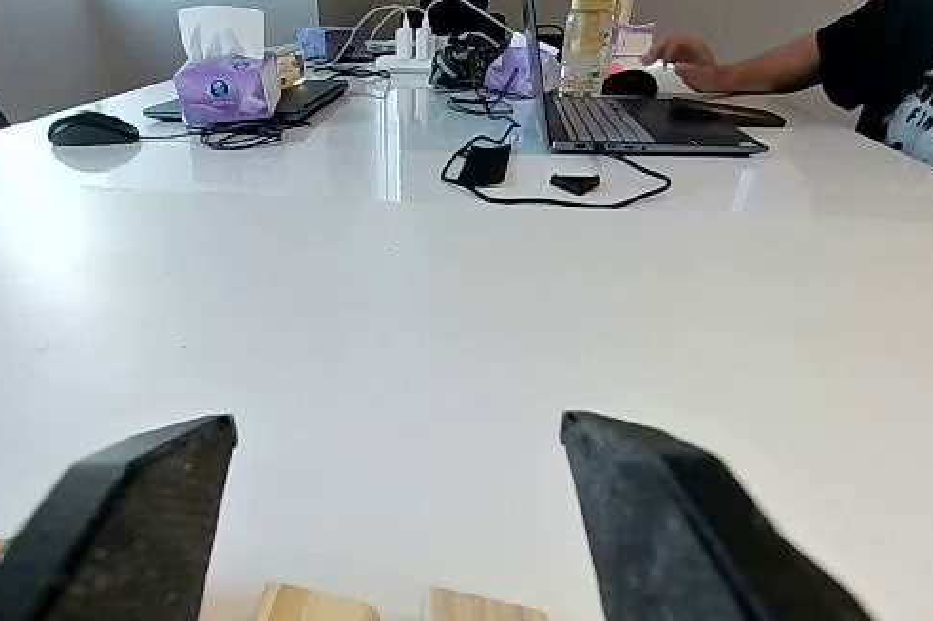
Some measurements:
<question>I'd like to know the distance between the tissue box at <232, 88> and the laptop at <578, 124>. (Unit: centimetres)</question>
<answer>That's roughly 43.1 cm.</answer>
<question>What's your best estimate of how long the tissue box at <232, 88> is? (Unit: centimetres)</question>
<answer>around 12.8 cm</answer>
